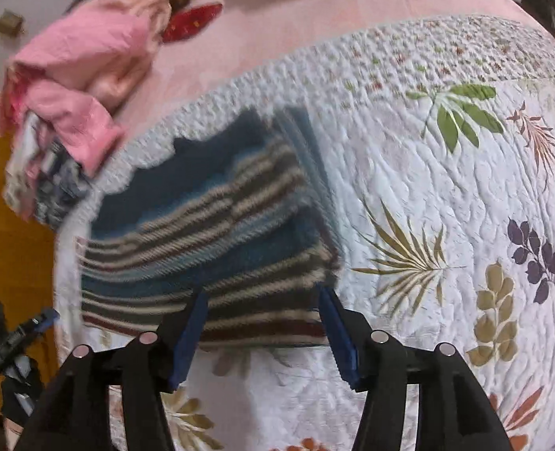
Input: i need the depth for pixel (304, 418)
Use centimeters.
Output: 18.9
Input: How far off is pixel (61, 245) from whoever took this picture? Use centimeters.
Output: 60.1
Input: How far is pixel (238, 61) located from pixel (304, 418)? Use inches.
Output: 21.4
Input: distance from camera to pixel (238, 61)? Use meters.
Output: 0.373
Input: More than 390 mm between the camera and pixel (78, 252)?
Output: yes
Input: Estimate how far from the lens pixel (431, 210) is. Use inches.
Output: 7.4
